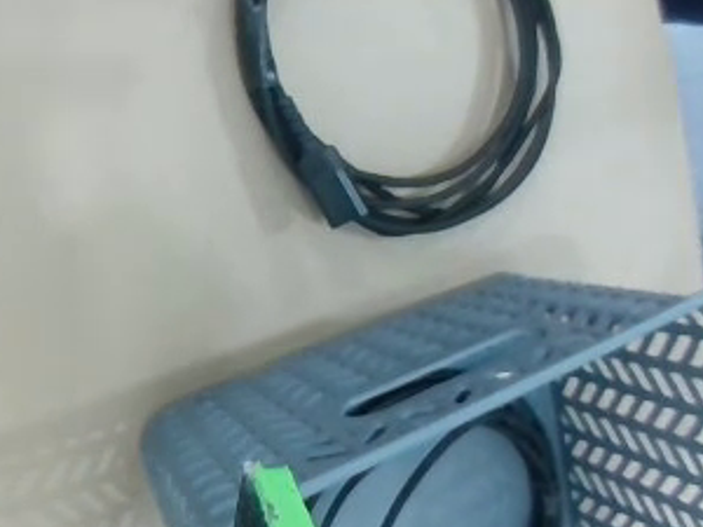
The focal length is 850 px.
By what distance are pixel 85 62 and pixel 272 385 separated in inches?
5.68

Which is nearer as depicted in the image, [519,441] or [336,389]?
[336,389]

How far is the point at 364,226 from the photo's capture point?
357 millimetres

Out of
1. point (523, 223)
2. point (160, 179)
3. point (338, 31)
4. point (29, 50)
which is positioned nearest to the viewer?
point (29, 50)

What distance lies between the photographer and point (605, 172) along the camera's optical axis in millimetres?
425

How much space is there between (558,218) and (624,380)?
8.8 cm

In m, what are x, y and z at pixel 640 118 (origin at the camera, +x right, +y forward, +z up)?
(0.154, 0.431, 0.076)

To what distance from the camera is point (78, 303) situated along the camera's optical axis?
318 mm

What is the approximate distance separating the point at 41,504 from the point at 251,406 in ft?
0.327

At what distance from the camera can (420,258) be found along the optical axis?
38.3 centimetres

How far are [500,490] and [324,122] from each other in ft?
0.674

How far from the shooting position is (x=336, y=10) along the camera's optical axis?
1.143 ft

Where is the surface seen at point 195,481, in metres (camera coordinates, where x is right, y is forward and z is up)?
(-0.050, 0.271, -0.072)

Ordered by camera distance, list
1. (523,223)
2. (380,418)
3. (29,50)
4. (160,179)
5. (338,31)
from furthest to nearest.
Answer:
(523,223) > (338,31) > (160,179) > (29,50) > (380,418)

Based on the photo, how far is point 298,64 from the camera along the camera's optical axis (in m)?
0.344

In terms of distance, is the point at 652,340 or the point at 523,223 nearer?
the point at 652,340

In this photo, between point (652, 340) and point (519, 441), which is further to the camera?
point (519, 441)

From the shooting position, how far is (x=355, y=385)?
1.002 ft

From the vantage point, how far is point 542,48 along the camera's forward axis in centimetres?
39.5

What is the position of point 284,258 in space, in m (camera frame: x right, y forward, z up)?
(-0.028, 0.353, 0.002)

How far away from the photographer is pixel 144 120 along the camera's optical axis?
32.0cm

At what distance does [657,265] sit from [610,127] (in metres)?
0.084

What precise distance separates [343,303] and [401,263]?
33 millimetres
